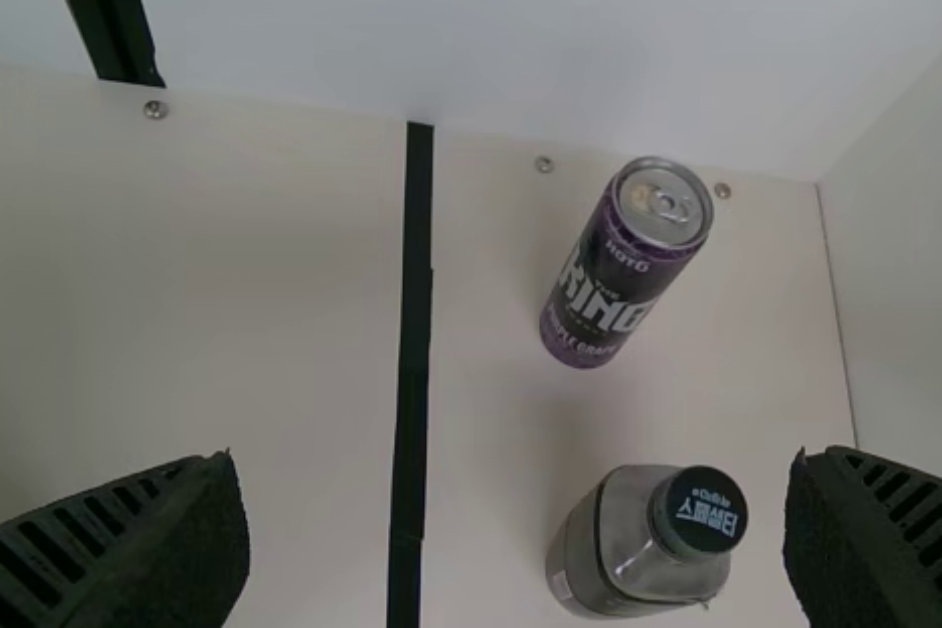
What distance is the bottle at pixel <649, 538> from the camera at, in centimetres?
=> roughly 34.4 cm
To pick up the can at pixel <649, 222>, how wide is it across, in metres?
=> roughly 0.053 m
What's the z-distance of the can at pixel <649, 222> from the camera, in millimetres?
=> roughly 392 mm
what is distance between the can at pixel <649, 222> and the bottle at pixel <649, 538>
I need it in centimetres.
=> roughly 15.7 cm
